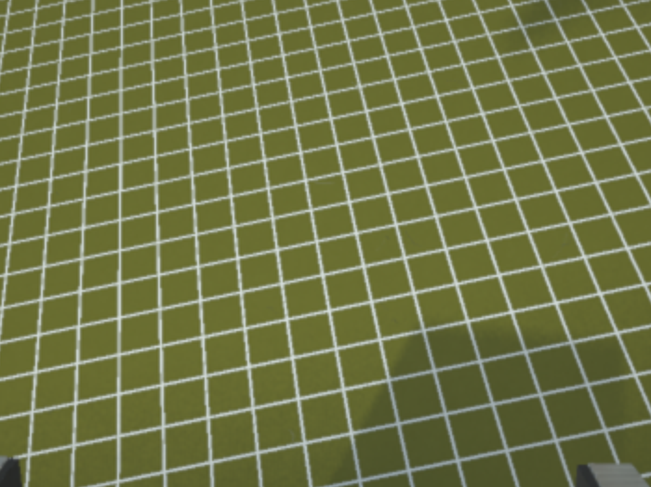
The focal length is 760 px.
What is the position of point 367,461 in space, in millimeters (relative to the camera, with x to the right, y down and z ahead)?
(15, 79, 275)

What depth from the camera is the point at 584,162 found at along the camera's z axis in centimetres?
33.6

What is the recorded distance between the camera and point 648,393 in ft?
0.898

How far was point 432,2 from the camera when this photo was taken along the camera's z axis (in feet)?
1.349

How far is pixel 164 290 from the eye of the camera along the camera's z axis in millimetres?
330

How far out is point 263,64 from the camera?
40.3 cm

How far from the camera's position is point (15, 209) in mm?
369

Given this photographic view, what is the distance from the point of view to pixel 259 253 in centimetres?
33.3

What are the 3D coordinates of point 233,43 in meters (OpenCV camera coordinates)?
(-0.051, -0.110, 0.416)

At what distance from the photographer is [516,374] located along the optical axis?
0.285 metres

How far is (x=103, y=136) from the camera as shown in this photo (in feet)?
1.277
